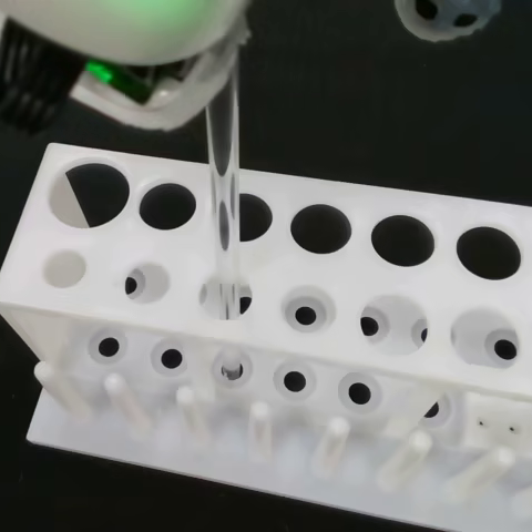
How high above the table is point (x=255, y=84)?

0.0 in.

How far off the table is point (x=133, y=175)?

3.4 in.

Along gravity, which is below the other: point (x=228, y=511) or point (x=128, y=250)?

Point (x=228, y=511).

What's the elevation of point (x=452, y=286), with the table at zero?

3.5 in.

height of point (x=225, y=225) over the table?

4.4 in.

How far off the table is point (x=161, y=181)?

3.4 in.

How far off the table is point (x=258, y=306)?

3.5 in.

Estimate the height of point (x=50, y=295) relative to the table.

3.4 in.

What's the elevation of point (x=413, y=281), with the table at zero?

3.5 in.

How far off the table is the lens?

11.8 in.

